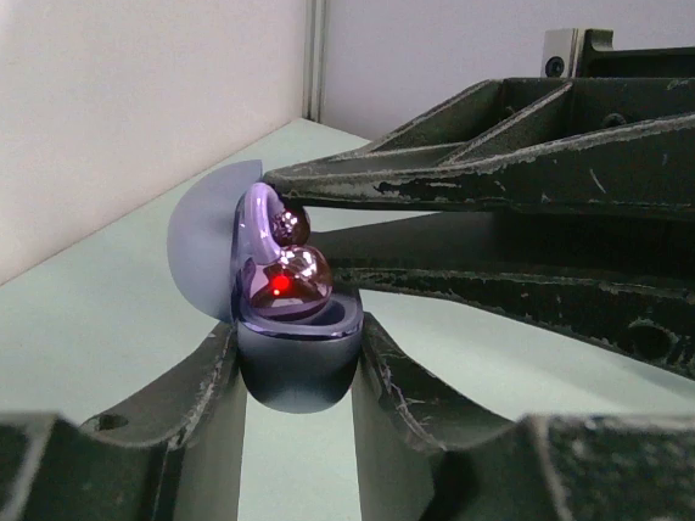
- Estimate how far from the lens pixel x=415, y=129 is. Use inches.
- 5.5 in
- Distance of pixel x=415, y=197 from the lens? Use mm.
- 108 mm
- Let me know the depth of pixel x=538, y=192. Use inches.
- 4.1 in
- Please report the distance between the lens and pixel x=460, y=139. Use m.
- 0.150 m
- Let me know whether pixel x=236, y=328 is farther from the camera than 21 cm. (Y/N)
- N
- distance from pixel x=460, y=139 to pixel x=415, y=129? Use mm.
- 17 mm
